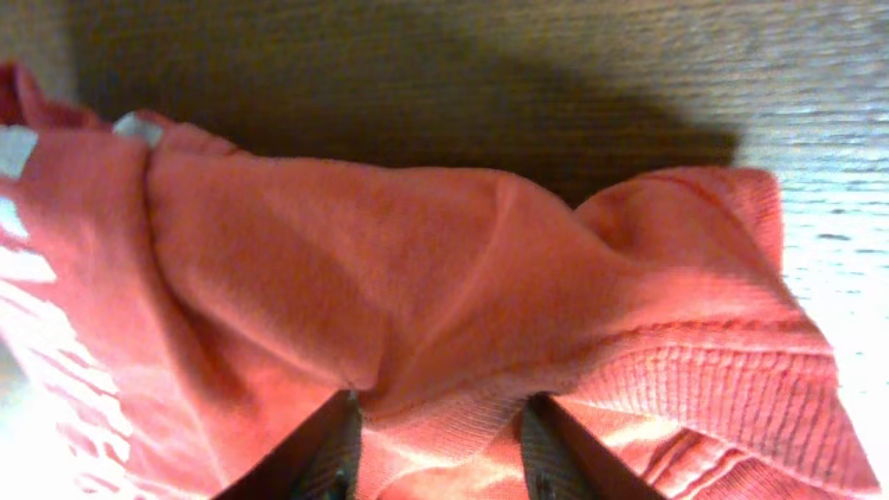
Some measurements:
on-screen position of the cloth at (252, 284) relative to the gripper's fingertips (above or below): Above.
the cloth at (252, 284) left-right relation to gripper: Left.
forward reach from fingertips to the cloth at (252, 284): 1 cm.
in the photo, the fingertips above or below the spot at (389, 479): Above.
